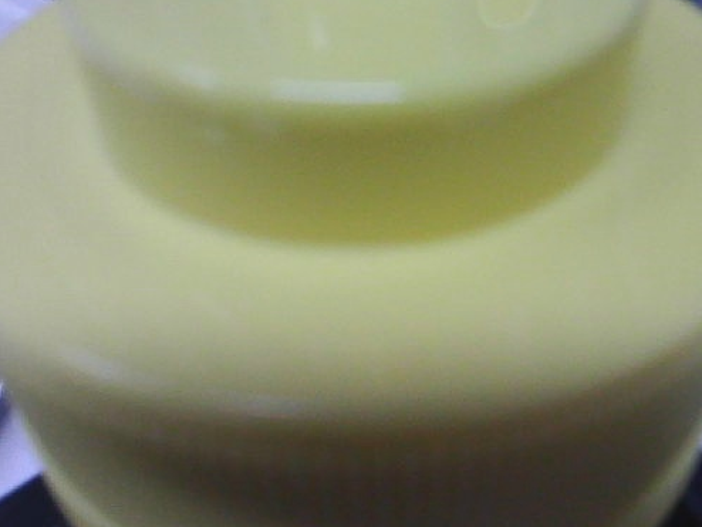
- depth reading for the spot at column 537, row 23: 12 cm
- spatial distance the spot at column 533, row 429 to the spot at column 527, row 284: 2 cm
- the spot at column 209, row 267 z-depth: 9 cm
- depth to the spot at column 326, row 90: 10 cm
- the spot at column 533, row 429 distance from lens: 8 cm
